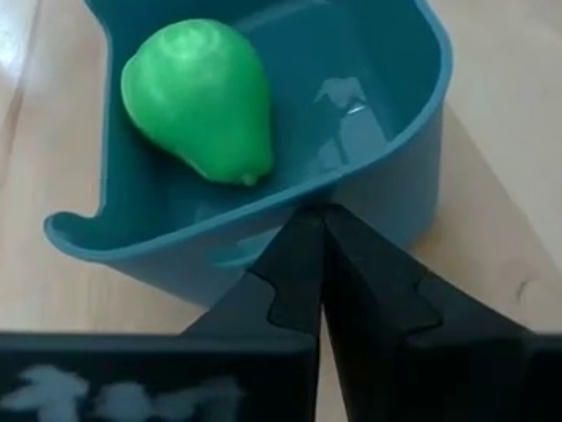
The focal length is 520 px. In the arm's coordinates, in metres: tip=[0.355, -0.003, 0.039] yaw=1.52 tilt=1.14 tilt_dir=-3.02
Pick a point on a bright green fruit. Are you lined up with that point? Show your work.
Bright green fruit: at (195, 83)
Going straight down, the gripper lands at: (316, 224)
Offset right in the picture ~ -0.037 m
Offset up in the picture ~ 0.064 m
Picture right, in the arm's axes = (cos(yaw), sin(yaw)) = (cos(1.52), sin(1.52)) = (0.051, 0.999)
Picture up, in the arm's axes = (-sin(yaw), cos(yaw)) = (-0.999, 0.051)
Move = offset right * picture right + offset up * picture up = -0.037 * (0.051, 0.999) + 0.064 * (-0.999, 0.051) = (-0.066, -0.034) m
New position = tip + move = (0.355, -0.003) + (-0.066, -0.034) = (0.289, -0.037) m
Length of the move = sqrt((-0.066)**2 + (-0.034)**2) = 0.074 m
Lined up (within 0.02 m)? 0.074 >= 0.02, so no
